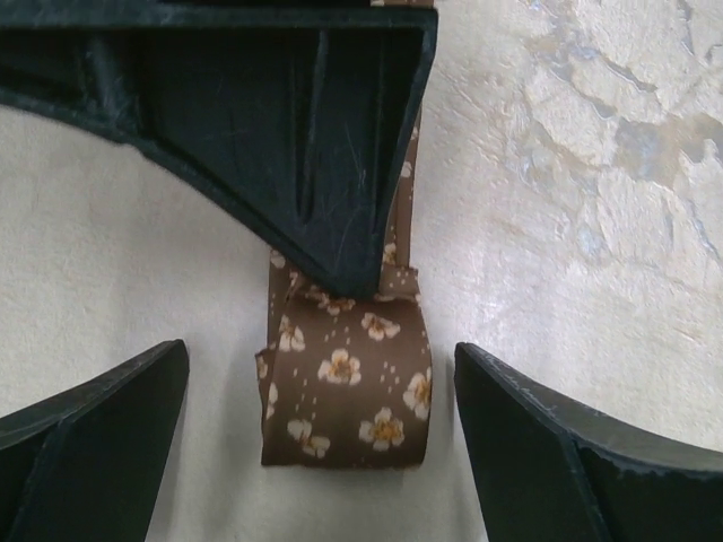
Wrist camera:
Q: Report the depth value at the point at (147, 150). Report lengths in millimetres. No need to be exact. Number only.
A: 92
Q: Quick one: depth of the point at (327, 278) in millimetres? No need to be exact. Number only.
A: 130
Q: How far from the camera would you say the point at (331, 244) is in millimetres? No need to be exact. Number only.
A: 125
